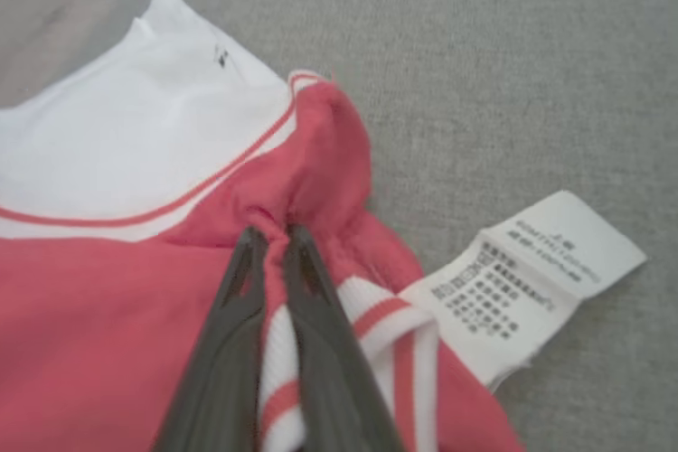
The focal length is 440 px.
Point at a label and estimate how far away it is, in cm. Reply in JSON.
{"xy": [536, 270], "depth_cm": 11.6}
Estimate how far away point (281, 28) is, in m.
0.208
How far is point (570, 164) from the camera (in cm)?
14.1
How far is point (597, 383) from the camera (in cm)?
10.2
